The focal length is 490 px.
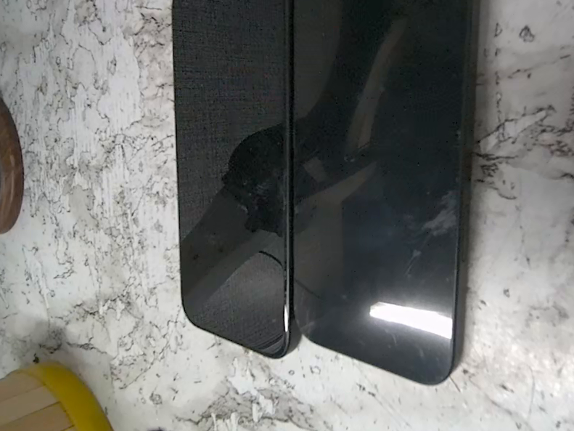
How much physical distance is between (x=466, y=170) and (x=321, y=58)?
0.066m

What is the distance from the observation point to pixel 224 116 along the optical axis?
8.40 inches

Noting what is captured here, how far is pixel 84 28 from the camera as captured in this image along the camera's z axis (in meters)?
0.296

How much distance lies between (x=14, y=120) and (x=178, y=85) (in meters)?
0.190

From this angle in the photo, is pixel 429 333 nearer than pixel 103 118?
Yes

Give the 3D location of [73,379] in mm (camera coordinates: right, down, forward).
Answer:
(-127, 95, 349)

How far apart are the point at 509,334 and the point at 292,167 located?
0.322ft

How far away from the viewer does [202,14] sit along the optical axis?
21.4cm

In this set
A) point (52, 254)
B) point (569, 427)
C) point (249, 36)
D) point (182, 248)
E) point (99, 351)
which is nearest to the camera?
point (569, 427)

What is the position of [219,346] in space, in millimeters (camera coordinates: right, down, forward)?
(-29, 58, 250)

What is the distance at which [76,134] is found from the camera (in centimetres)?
31.5

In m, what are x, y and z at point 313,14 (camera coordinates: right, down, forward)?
(0.010, -0.068, 0.174)

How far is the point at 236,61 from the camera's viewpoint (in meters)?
0.204

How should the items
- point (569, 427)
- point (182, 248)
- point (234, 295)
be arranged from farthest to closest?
point (182, 248)
point (234, 295)
point (569, 427)

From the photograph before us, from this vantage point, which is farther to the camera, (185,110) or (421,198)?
(185,110)

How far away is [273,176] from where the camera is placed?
198 mm

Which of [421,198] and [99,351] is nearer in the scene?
[421,198]

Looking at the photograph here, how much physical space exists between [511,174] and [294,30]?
9.4cm

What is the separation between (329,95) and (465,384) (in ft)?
0.348

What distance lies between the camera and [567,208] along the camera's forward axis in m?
0.129

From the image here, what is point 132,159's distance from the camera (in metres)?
0.279

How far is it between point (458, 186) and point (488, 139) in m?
0.017

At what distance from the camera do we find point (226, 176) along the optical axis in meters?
0.218
